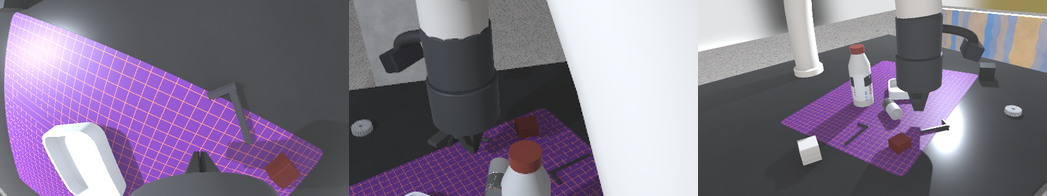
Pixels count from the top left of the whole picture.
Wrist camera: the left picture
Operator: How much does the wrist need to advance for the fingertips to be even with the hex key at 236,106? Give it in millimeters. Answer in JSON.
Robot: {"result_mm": 15}
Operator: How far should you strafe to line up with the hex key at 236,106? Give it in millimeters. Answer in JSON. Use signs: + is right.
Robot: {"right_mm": 28}
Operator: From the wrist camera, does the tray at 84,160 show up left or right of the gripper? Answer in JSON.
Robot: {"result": "left"}
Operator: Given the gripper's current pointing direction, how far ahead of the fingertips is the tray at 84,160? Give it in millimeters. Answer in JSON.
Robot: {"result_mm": 18}
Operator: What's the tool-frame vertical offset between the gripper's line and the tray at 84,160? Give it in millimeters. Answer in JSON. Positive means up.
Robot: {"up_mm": -26}
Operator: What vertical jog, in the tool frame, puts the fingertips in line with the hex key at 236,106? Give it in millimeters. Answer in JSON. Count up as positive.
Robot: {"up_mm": 38}
